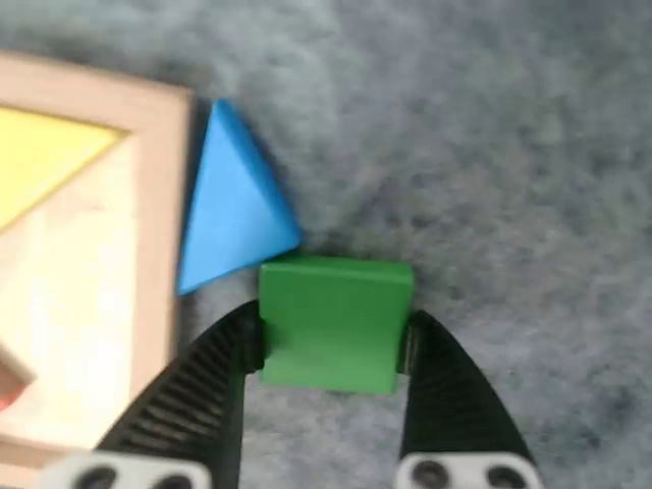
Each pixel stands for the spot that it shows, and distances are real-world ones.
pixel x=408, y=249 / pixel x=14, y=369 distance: 5in.
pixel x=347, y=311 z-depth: 4in.
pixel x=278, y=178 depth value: 4in.
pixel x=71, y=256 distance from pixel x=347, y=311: 3in.
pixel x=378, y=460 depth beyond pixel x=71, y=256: 1in.
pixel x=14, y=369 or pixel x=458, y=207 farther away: Pixel x=14, y=369.
